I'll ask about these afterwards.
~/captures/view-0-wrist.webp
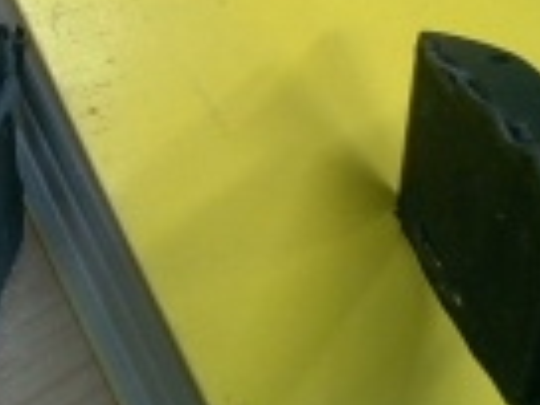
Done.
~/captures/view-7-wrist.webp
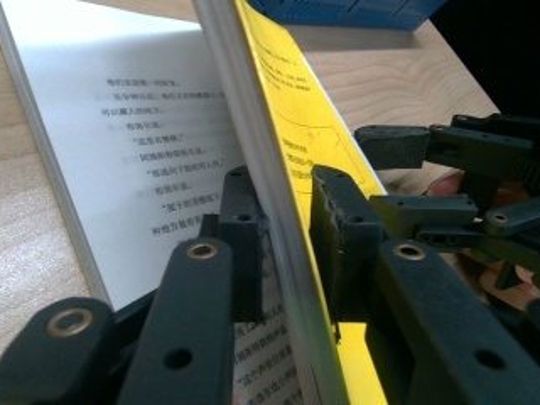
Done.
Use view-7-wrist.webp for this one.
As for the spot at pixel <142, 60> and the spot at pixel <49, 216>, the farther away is the spot at pixel <142, 60>.
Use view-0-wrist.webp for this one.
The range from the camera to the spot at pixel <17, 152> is 9.4 centimetres.
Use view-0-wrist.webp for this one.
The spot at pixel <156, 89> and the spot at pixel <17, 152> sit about 1.7 centimetres from each other.
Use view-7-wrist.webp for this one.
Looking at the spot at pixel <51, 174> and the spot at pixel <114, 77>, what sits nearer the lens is the spot at pixel <51, 174>.
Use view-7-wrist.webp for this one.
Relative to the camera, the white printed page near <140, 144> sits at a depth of 13.8 centimetres.
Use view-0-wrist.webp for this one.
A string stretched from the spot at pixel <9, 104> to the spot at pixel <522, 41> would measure 8.6 centimetres.
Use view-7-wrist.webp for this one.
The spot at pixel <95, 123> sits 13.1 centimetres from the camera.
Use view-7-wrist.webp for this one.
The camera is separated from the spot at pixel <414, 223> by 14.9 centimetres.
